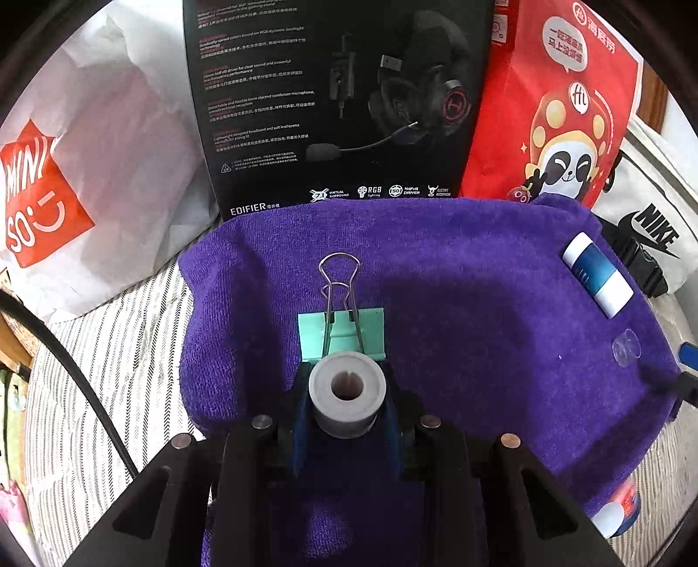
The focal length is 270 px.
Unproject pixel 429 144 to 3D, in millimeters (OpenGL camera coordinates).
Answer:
(66, 123, -174)

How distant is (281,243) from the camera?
154 millimetres

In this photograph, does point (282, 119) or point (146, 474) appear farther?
point (282, 119)

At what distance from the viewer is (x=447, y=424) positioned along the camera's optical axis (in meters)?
0.074

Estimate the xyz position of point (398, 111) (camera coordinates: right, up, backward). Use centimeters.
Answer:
(3.8, 13.4, -14.9)

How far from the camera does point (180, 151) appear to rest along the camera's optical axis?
0.450 ft

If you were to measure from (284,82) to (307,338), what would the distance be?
15.4 cm

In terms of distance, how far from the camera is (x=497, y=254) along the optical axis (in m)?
0.180

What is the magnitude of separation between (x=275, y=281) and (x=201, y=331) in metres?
0.058

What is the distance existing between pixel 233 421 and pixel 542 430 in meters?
0.154

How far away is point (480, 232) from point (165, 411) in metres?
0.241

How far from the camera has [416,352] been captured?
0.136 meters

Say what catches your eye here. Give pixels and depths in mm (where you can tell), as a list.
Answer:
- cup (627, 347)
- grey spool (347, 391): 103 mm
- black headset box (332, 105): 140 mm
- green binder clip (343, 332): 125 mm
- white Miniso bag (87, 175)
- purple towel (458, 314): 149 mm

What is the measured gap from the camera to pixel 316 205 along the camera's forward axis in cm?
15.5

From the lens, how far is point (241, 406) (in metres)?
0.093

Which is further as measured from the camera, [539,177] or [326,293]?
[539,177]

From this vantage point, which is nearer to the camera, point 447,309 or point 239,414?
point 239,414

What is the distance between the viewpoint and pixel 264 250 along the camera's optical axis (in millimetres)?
152
